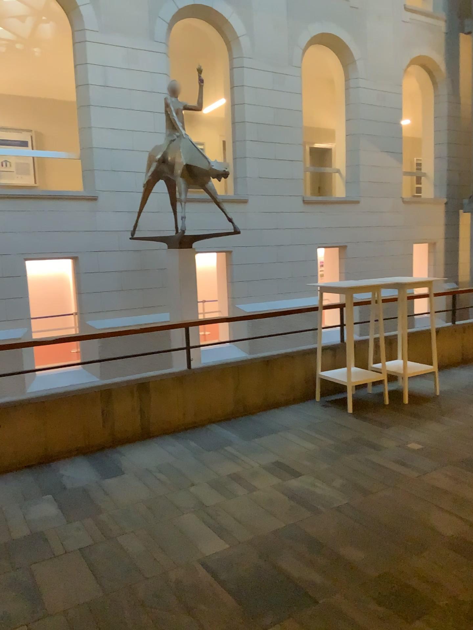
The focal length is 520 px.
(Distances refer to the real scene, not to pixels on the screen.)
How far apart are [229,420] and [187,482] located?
1.37m

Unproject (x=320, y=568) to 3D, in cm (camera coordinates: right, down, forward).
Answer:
(41, 125, 251)

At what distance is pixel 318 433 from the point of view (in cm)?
435

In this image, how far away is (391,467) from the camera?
3.59 meters

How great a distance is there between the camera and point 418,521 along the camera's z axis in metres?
2.88

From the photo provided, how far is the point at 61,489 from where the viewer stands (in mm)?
3443

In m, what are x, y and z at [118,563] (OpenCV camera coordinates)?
(-0.59, 1.28, 2.62)

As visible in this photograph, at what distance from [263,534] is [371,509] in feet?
2.22

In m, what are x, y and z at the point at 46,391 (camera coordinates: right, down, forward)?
(-1.48, 0.66, 4.12)

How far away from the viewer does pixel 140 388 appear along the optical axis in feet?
14.5

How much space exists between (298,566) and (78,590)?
103 centimetres

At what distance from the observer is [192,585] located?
7.89 feet

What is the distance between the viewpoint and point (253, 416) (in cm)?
497

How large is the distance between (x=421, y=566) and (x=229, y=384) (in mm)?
2610

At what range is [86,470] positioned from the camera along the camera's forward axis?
375 cm

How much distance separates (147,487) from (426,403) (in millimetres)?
2874

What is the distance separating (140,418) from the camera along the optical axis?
4.41 m
